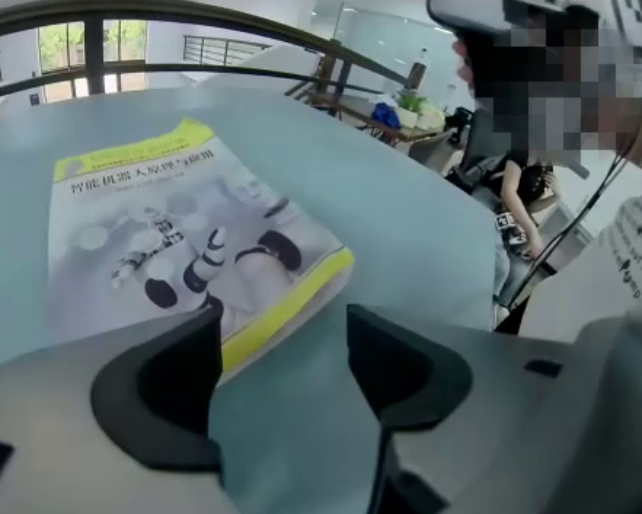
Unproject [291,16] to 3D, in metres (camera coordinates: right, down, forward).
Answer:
(-0.382, -4.459, 2.579)

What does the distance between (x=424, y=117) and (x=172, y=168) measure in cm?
133.5

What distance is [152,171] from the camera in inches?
6.30

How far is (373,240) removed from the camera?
0.22m

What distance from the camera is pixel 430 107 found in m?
1.00

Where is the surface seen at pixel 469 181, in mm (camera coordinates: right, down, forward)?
(909, -410, 1168)

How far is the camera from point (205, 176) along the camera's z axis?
180mm

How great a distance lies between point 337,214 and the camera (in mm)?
230

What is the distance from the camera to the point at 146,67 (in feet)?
1.36

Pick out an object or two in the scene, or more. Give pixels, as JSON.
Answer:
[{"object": "book", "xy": [175, 235]}]

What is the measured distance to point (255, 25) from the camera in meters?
0.53

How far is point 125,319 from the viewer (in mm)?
103

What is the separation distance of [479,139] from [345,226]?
63.00 inches
